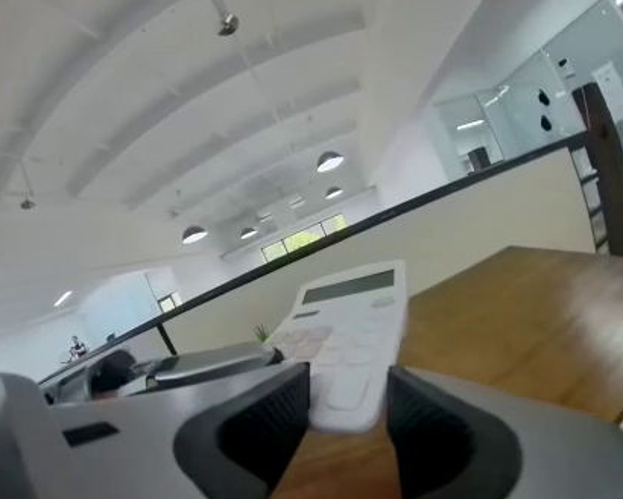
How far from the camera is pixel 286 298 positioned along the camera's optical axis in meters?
0.703

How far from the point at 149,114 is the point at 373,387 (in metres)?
4.106

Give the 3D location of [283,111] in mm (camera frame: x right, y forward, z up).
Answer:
(-548, 3733, 2413)

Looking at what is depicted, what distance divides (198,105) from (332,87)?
2162mm

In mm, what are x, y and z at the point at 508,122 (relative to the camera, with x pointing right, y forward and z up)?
(3227, 2719, 2190)

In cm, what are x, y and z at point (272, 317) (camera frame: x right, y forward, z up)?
(-12.4, 71.0, -21.1)

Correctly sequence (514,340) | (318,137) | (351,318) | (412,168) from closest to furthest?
(351,318)
(514,340)
(412,168)
(318,137)

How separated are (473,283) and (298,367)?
2.021 feet

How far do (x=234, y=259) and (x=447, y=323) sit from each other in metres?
6.344

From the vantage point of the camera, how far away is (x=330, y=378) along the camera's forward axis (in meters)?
0.105

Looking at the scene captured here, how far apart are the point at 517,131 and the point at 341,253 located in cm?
436.4

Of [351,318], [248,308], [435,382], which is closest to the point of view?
[435,382]

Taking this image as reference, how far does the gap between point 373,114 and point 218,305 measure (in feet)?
14.239

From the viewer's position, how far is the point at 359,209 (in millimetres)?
6008

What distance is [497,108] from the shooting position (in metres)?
2.731

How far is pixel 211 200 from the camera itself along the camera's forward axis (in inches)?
204.26

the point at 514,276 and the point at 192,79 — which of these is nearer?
the point at 514,276

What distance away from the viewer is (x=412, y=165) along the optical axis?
3813 mm

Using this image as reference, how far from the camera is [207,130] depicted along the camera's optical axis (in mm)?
3509

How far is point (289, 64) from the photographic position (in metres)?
2.809

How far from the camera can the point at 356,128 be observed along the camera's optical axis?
474.7 cm

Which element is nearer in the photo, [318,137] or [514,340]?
[514,340]

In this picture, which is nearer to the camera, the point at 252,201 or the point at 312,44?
the point at 312,44
